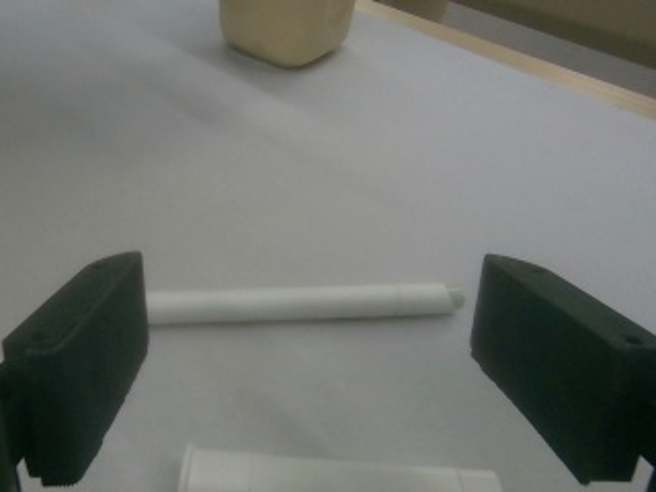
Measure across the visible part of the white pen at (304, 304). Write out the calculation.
True size ≈ 1.3 cm
Edge pixels: (304, 287), (305, 319)
Apparent size = sqrt((305 - 304)^2 + (319 - 287)^2) = 32 px
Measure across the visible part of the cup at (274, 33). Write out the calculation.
True size ≈ 9.4 cm
Edge pixels: (224, 33), (347, 33)
Apparent size = 347 - 224 = 123 px
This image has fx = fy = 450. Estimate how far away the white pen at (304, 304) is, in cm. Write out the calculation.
Distance from the camera = focal length * true size / apparent size = 450 * 1.3 / 32 = 18.3 cm
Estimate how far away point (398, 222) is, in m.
0.225
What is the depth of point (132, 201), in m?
0.222
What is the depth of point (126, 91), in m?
0.293
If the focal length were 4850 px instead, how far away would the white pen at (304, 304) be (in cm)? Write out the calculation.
Distance from the camera = focal length * true size / apparent size = 4850 * 1.3 / 32 = 197.0 cm
